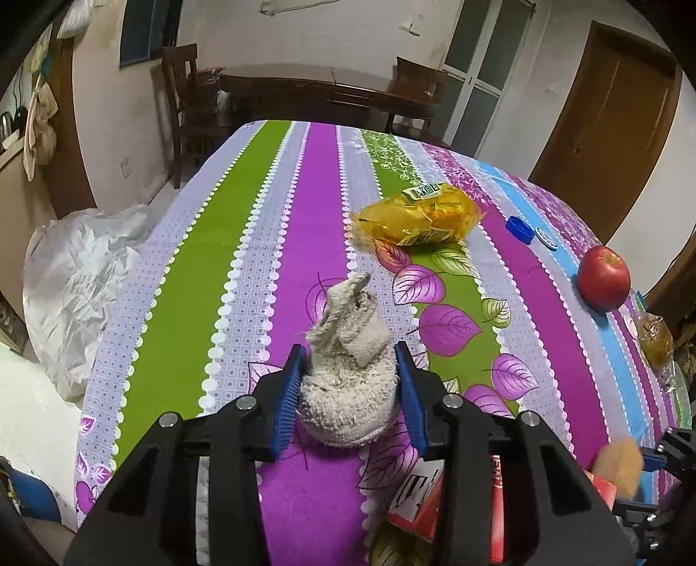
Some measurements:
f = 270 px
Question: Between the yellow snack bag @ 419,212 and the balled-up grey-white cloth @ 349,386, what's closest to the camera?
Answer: The balled-up grey-white cloth.

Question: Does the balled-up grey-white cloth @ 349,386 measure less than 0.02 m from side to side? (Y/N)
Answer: N.

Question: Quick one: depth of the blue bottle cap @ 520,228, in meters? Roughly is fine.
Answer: About 0.27 m.

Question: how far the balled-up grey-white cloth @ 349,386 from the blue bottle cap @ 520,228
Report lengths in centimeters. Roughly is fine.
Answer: About 29 cm.

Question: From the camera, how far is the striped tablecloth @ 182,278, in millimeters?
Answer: About 137 mm.

